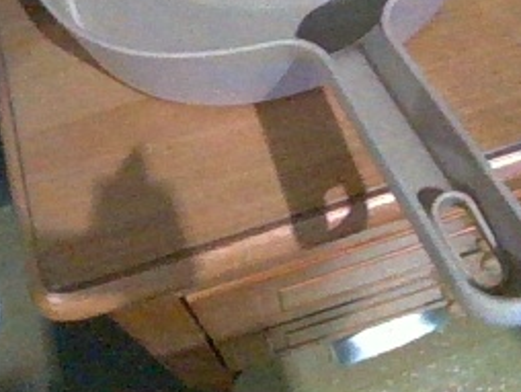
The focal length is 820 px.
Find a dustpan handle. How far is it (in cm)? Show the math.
Position in the image: (433, 165)
Opposite edges: (403, 206), (481, 154)
Apparent size = sqrt((481 - 403)^2 + (206 - 154)^2) = 94 px
Physical size ≈ 3.0 cm
Depth = focal length * physical size / apparent size = 820 * 3.0 / 94 = 26.2 cm
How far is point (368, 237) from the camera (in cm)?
40.2
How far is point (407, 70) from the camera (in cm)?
28.9
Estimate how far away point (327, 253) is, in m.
0.409
